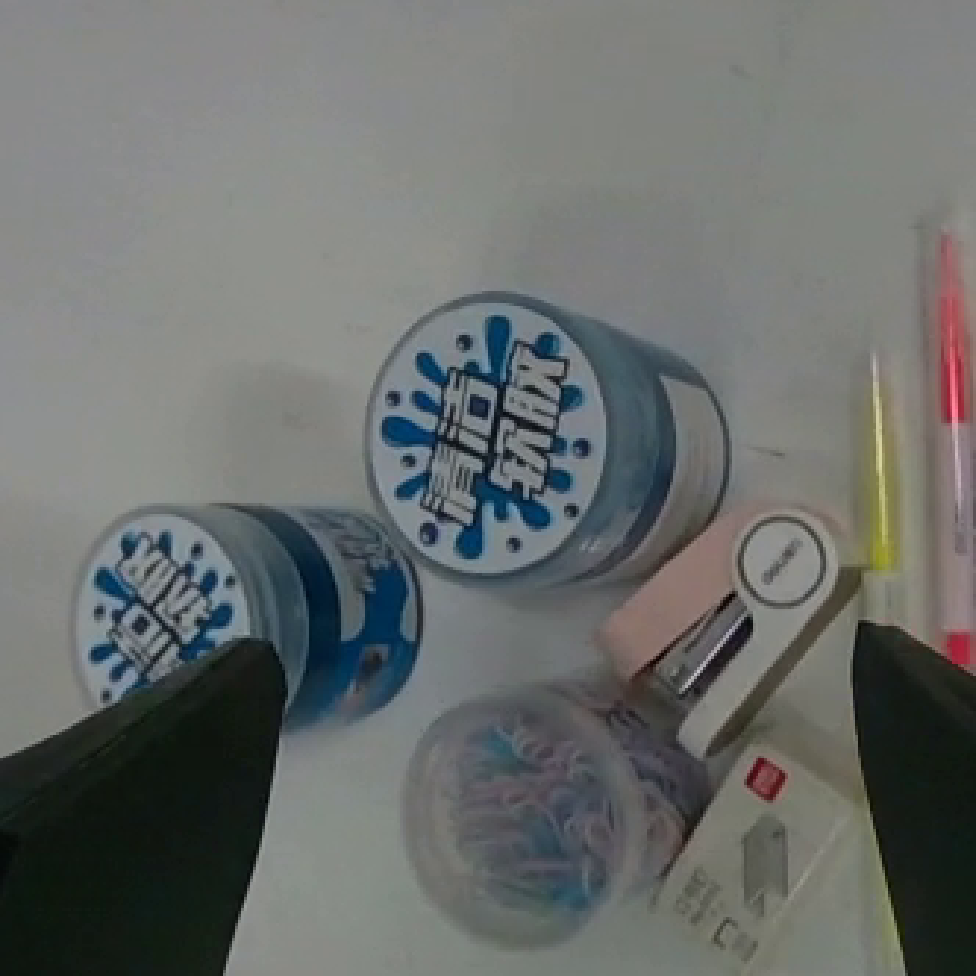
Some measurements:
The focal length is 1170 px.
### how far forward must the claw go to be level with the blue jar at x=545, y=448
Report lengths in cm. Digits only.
8.6

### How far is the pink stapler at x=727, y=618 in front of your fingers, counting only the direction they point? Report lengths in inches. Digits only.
3.0

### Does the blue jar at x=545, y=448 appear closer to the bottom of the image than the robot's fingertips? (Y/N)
N

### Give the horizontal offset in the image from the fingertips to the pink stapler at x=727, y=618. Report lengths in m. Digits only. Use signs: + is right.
0.035

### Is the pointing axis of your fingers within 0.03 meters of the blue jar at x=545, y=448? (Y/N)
N

